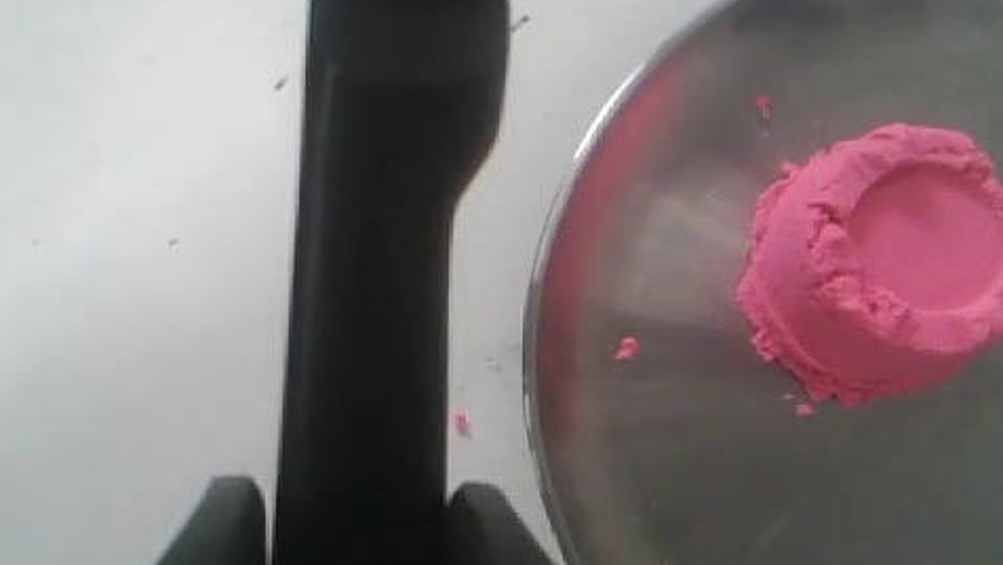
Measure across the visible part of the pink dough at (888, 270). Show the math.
Physical size ≈ 7.3 cm
Endpoints: (841, 141), (930, 382)
Apparent size = √((930 - 841)² + (382 - 141)²) = 257 px
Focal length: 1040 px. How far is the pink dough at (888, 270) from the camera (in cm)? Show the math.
Distance = focal length × physical size / apparent size = 1040 × 7.3 / 257 = 29.5 cm
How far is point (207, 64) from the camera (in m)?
0.374
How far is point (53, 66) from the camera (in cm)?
38.0
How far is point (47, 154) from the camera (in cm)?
37.1
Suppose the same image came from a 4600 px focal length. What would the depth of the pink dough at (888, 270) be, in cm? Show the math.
Distance = focal length × physical size / apparent size = 4600 × 7.3 / 257 = 130.7 cm
